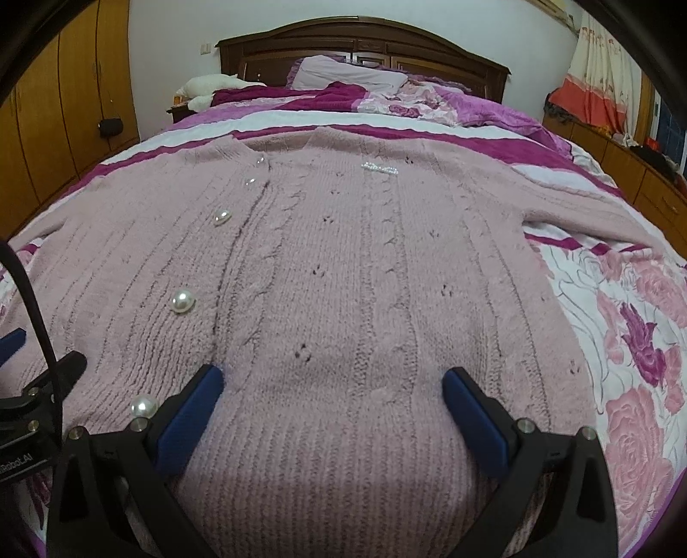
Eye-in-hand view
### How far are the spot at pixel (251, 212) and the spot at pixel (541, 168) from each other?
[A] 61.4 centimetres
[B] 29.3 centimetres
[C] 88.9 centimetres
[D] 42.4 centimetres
[D]

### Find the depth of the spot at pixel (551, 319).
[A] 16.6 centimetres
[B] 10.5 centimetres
[B]

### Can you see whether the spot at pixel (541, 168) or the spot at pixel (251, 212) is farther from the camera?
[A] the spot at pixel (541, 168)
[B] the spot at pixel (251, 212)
[A]

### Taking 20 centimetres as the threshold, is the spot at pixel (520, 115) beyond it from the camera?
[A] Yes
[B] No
[A]

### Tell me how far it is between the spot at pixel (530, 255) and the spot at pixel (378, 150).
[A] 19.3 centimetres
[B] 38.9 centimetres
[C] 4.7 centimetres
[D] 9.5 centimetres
[A]

